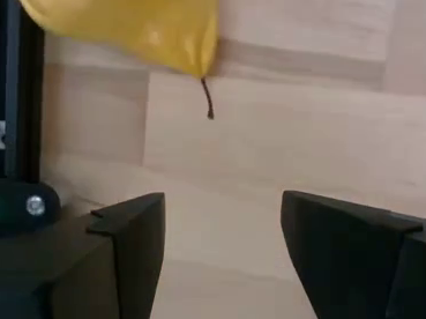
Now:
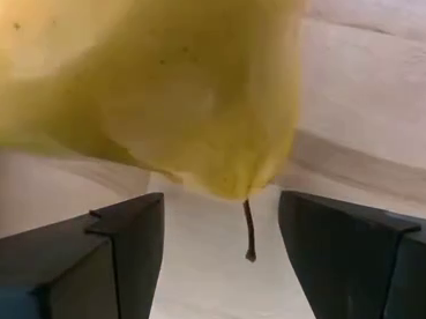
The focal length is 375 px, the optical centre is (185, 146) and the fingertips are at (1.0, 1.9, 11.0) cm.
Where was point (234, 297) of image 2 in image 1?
[211, 159]
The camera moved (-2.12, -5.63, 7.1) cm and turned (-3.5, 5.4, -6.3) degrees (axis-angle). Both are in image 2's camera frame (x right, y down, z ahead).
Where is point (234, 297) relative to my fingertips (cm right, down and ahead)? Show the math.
Same point in image 1: (211, 159)
Lens distortion: small
Corrected for the turn = (211, 159) rotated by (3.5, -5.4, 6.3) degrees = (175, 137)
Parallax in y = 137 - 297 = -160 px
Pixels from centre = 137 - 146 = -9 px
Depth = (focal length * move down - pixels from centre * move ahead) / parallax = (375 * (-5.63) - (-9) * 7.1) / (-160) = (-2111.25 - (-63.9)) / (-160) = -2047.35 / (-160) = 12.8 cm
Right of the camera = (x - centre x) * depth / focal length = (234 - 185) * 12.8 / 375 = 1.7 cm
Down from the camera = (y - centre y) * depth / focal length = (297 - 146) * 12.8 / 375 = 5.2 cm
Offset = (right, down, depth) - fingertips = (1.7, 5.2, 12.8) - (1.0, 1.9, 11.0) = (0.7, 3.3, 1.8) cm
Would the fingertips close on that exact spot? no
